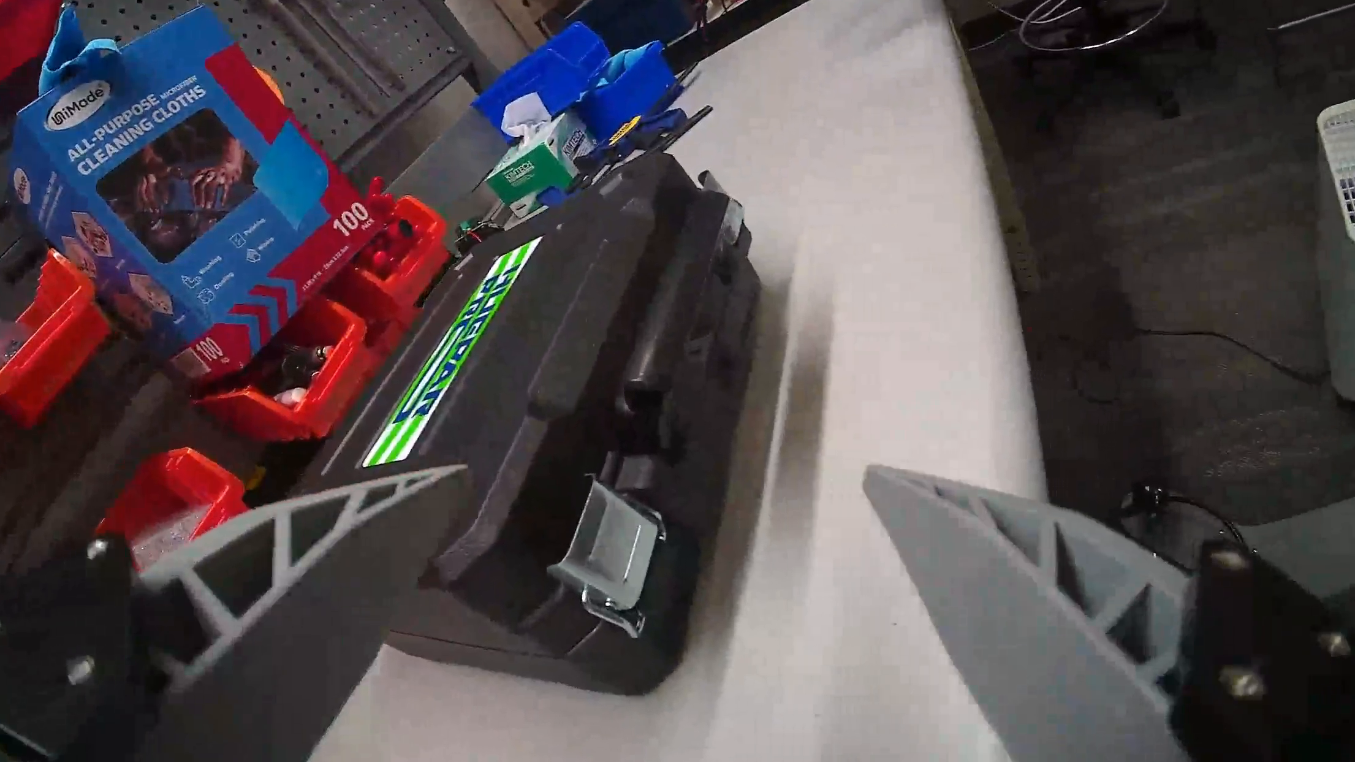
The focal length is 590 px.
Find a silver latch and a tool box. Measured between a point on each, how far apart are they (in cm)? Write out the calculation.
Silver latch: at (618, 533), depth ≈ 20.0 cm
Tool box: at (574, 365), depth ≈ 23.0 cm
Difference in the image plane ≈ 5.8 cm
Depth difference = 23.0 − 20.0 = 3.0 cm
Straight-line distance = √(difference in the image plane² + depth difference²) = √(5.8² + 3.0²) = 6.5 cm
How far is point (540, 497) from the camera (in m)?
0.194
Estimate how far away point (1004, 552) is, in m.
0.071
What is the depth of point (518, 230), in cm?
39.1
